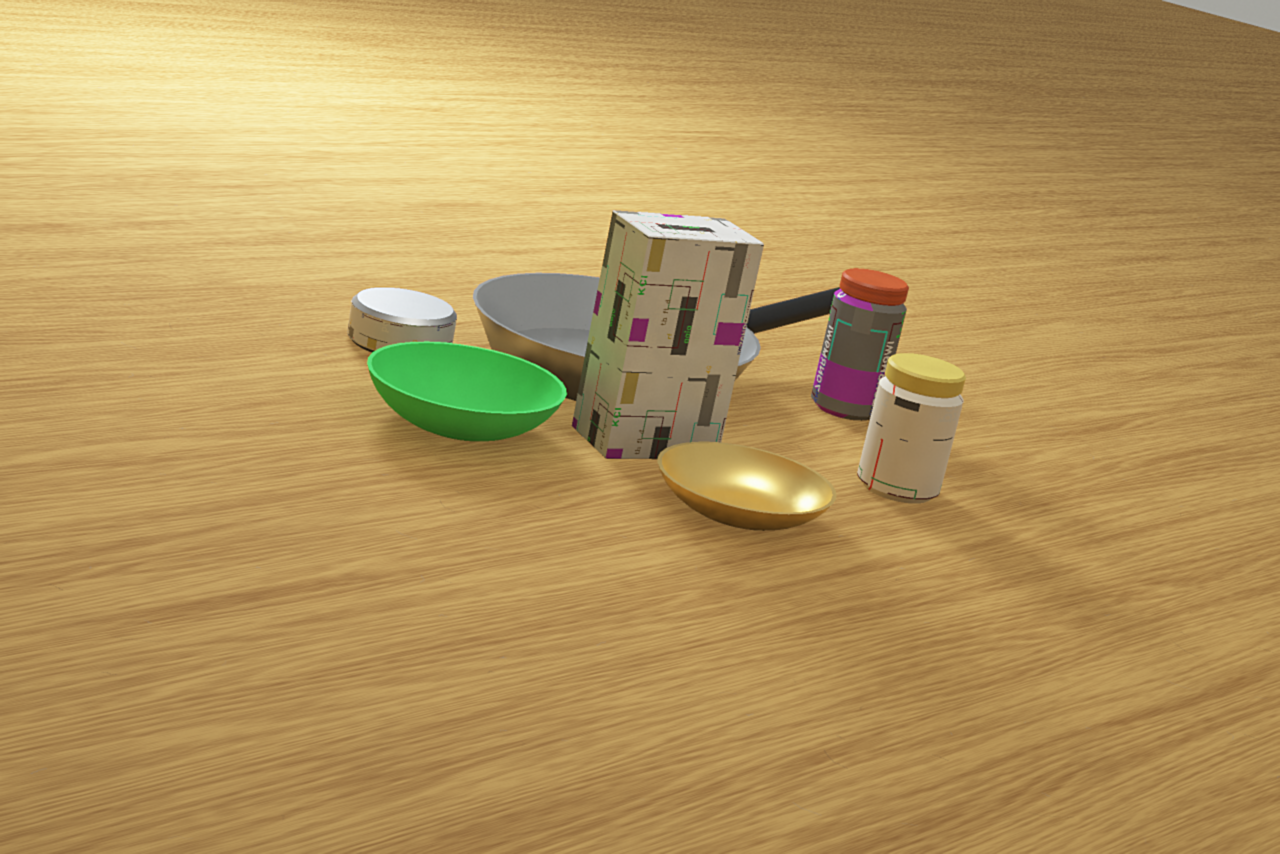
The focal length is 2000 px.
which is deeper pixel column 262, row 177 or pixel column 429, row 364 pixel column 262, row 177
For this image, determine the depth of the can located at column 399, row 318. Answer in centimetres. around 157 cm
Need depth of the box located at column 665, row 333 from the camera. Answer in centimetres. around 144 cm
